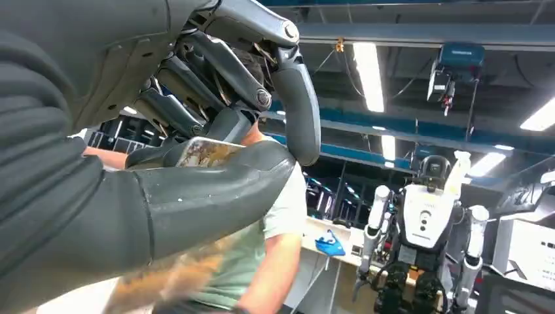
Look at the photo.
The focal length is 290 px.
Tell me the distance between the camera and the spot at pixel (477, 222). (Unit: m) Round it. Number only.
1.8

